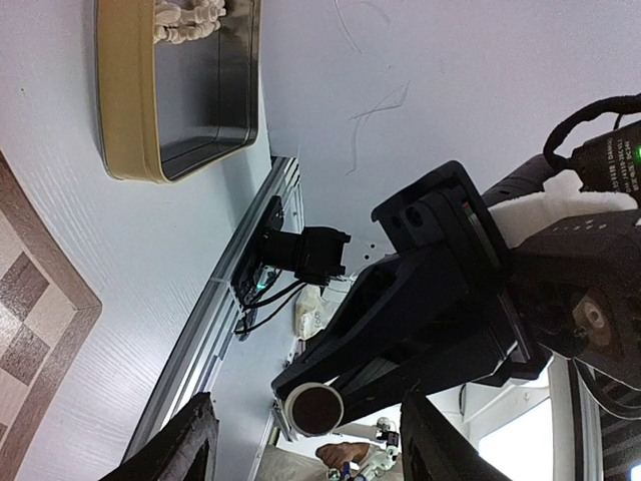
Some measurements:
<question>What's the distance from my viewpoint to the spot at (193, 112), in inches? Leave out the unit.</question>
<answer>13.0</answer>
<question>Looking at this photo, what's the depth of the spot at (577, 155), in inches? Leave out the unit.</question>
<answer>5.2</answer>
<question>Tell which is farther away: the spot at (172, 402) or the spot at (471, 207).</question>
<answer>spot at (172, 402)</answer>
<question>The spot at (433, 302) — depth, in inches? Leave out the unit.</question>
<answer>4.4</answer>
<question>The spot at (114, 119) or the spot at (130, 296): which one is nearer the camera?</question>
<answer>spot at (114, 119)</answer>
<question>Let me check the distance from the spot at (577, 155) to the spot at (172, 402). Use inches. Leave out the unit.</question>
<answer>17.1</answer>
<question>From the spot at (130, 296), how far is the spot at (193, 112), in inches? Leave out the unit.</question>
<answer>7.7</answer>
